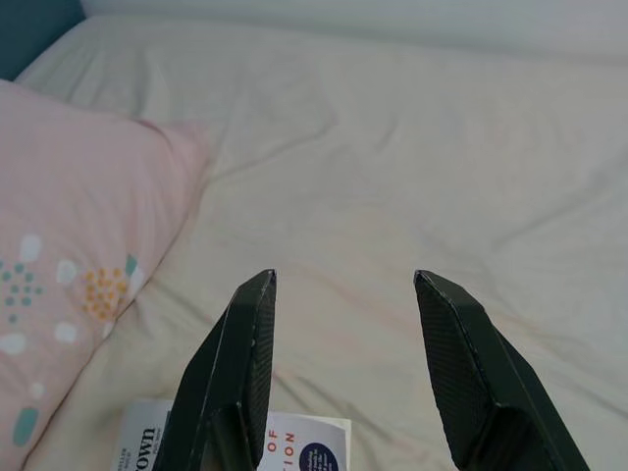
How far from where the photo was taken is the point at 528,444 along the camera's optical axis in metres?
0.066

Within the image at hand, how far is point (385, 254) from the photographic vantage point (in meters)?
0.508

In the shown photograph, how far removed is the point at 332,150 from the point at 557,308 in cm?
36.7

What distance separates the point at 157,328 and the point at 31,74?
1.861ft

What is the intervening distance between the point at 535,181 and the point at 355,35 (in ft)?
1.611

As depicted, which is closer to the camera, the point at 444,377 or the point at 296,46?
the point at 444,377

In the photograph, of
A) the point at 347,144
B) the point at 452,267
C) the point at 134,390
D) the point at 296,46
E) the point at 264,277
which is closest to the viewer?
the point at 264,277

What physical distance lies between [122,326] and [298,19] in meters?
0.721

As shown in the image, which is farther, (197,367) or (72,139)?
(72,139)

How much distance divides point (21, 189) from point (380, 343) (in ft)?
1.330

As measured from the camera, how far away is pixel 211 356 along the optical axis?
0.078 m

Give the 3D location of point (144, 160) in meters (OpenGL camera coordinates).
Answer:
(-0.212, 0.090, -0.491)

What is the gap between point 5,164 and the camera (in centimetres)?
40.5

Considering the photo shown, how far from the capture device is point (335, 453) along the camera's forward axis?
325mm

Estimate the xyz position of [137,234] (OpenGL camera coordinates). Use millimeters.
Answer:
(-205, -2, -457)

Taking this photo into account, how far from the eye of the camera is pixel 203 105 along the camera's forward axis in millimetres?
671

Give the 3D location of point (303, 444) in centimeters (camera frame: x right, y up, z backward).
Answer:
(-1.0, -17.9, -33.7)

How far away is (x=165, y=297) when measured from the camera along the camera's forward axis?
1.507ft

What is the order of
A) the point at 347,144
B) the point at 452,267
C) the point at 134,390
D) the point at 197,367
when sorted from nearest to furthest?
the point at 197,367, the point at 134,390, the point at 452,267, the point at 347,144

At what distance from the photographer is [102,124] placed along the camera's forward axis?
49.4 cm

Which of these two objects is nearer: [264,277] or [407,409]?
[264,277]

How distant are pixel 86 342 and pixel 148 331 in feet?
0.199

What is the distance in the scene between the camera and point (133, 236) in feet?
1.482
